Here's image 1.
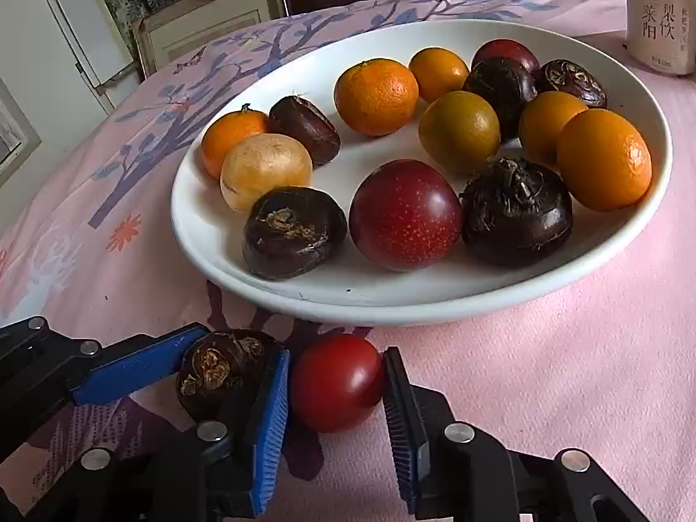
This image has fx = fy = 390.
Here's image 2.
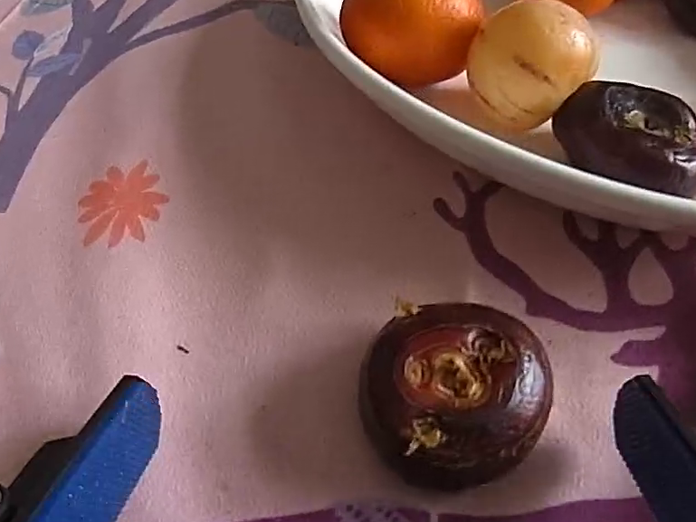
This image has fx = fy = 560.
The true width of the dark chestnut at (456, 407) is 0.04 metres.
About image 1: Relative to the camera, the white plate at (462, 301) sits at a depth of 0.10 metres.
